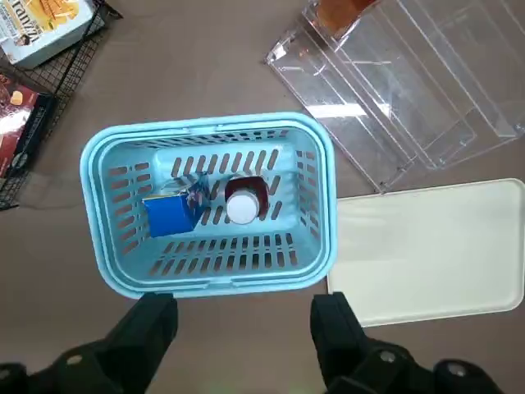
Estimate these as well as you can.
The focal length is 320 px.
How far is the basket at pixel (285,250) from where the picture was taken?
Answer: About 19.9 inches
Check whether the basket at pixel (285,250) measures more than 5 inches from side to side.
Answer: Yes
